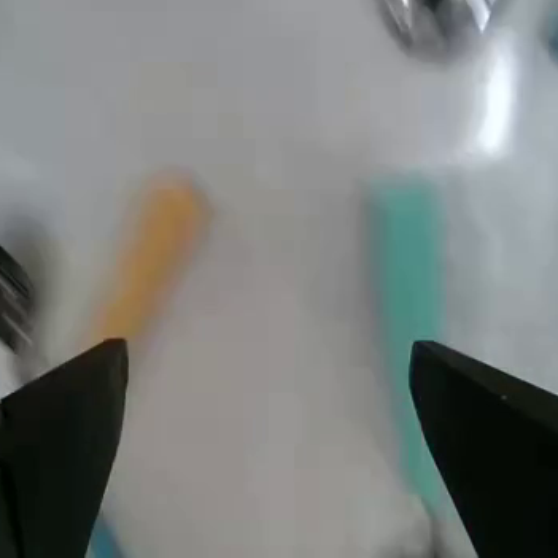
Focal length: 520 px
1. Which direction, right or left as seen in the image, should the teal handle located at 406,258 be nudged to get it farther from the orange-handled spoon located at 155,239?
right
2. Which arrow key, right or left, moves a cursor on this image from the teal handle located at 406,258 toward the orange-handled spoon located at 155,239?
left
